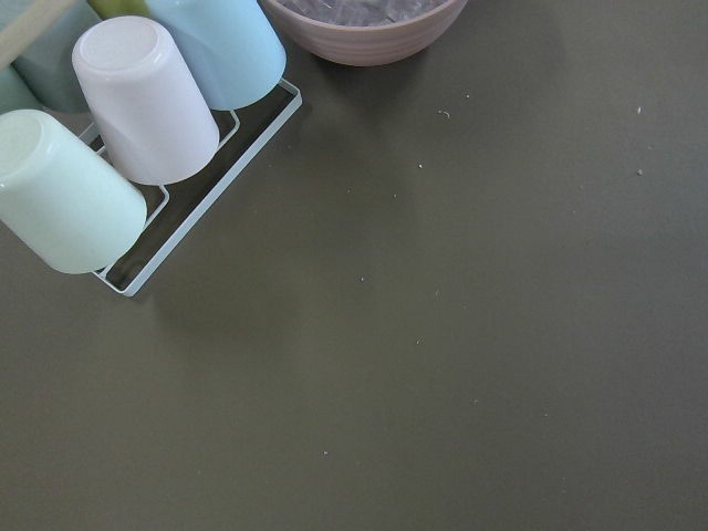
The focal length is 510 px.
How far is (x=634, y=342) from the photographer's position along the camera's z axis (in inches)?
15.37

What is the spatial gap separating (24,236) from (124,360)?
0.450ft

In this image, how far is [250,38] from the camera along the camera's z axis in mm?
331

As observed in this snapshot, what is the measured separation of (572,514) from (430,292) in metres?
0.185

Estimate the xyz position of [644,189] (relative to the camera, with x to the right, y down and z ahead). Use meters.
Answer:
(0.239, -0.065, 0.424)

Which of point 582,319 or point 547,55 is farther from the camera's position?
point 547,55

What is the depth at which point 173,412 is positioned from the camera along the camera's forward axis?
0.390 m

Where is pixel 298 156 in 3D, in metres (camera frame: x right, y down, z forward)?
(-0.049, -0.097, 0.445)

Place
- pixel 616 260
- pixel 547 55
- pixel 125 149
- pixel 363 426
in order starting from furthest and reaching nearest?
pixel 547 55, pixel 616 260, pixel 363 426, pixel 125 149

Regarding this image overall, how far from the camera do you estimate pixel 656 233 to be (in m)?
0.413

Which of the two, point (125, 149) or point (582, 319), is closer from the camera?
point (125, 149)

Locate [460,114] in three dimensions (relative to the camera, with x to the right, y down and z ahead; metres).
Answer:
(0.093, -0.135, 0.451)

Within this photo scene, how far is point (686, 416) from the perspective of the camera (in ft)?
1.227

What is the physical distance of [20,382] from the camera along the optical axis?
40.1cm

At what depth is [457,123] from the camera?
448 millimetres

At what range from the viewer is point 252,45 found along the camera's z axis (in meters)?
0.334

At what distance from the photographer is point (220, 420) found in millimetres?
386

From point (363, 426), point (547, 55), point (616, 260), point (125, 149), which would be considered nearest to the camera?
point (125, 149)

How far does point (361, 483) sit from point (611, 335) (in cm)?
21.8

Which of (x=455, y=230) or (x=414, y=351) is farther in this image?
(x=455, y=230)

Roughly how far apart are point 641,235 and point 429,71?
0.747 ft

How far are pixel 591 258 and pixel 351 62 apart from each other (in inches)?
9.82

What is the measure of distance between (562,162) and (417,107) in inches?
5.20
